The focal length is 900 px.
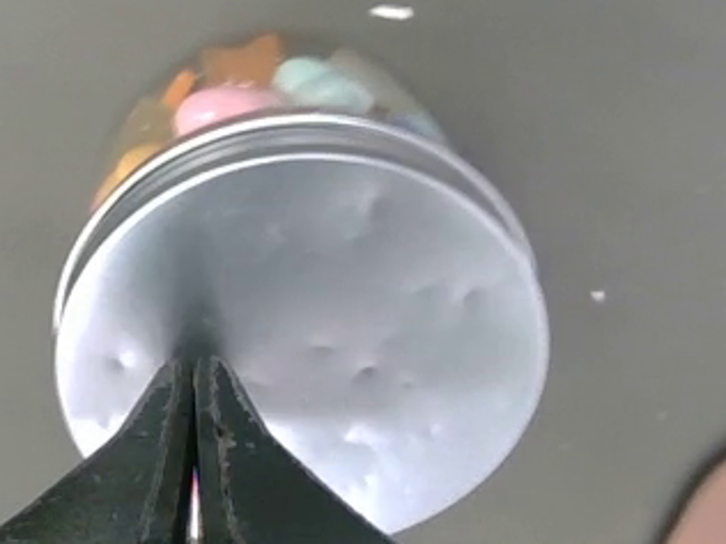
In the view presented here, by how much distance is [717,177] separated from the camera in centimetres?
22.1

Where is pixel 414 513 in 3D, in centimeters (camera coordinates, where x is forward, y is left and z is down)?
(16.0, -0.8, 4.2)

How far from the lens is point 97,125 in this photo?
0.192 meters

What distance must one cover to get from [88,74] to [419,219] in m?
0.088

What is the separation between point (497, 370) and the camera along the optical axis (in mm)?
151

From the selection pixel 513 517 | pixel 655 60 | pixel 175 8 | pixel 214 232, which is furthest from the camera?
pixel 513 517

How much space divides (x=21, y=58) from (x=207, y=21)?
0.133 ft

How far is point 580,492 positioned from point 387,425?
133 mm

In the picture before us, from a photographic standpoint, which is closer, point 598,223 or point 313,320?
point 313,320

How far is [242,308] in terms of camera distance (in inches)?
5.54

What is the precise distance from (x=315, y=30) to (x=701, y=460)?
164 millimetres

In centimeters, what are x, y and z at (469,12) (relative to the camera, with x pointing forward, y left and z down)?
(19.2, -2.2, -5.4)

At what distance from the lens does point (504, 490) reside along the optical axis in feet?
0.861

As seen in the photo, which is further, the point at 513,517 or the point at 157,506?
the point at 513,517

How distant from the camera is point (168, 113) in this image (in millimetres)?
178

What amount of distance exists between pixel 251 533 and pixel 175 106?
0.117 m

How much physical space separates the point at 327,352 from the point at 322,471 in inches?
0.88

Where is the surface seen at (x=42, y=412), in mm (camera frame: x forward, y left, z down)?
(228, 84, 37)

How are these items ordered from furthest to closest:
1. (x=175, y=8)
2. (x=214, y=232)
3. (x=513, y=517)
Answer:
(x=513, y=517) → (x=175, y=8) → (x=214, y=232)

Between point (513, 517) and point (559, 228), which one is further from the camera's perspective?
point (513, 517)

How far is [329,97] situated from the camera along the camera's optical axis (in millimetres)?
165

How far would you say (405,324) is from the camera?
146 millimetres

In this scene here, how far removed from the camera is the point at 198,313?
14.0cm
